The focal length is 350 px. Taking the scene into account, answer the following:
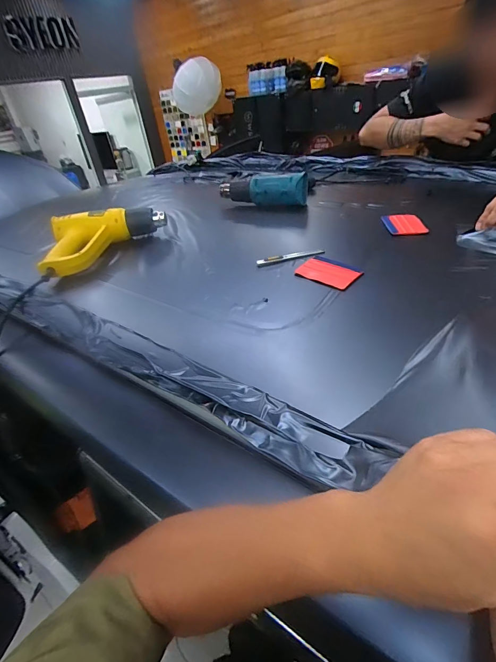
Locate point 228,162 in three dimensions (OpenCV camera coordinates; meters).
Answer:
(-0.087, -0.755, 1.551)

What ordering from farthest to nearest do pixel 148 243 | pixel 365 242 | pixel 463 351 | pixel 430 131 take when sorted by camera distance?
pixel 430 131, pixel 148 243, pixel 365 242, pixel 463 351

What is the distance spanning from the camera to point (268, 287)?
23.40 inches

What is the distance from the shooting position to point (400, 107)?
3.506 ft

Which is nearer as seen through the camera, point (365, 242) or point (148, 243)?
point (365, 242)

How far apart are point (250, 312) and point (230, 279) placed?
10.6 cm

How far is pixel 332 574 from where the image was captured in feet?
0.688

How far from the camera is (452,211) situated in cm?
78.6

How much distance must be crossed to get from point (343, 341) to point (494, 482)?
1.183 ft

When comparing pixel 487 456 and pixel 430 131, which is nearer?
pixel 487 456

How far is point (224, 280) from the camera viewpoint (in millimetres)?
629

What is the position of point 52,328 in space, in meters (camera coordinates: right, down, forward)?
(-0.322, -0.004, 0.569)

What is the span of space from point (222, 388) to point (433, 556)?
10.40 inches

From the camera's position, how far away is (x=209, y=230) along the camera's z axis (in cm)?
87.0

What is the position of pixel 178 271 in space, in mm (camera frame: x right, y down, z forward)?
(-140, -120, 692)

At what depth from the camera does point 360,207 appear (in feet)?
2.812

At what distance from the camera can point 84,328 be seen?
0.545 meters

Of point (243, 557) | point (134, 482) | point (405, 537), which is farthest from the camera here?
point (134, 482)

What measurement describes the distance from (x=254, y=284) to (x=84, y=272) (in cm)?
38.8

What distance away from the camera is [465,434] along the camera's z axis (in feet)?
0.692

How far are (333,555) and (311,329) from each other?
0.349 m

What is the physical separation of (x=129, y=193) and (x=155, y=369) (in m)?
1.027

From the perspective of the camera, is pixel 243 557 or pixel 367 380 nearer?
pixel 243 557
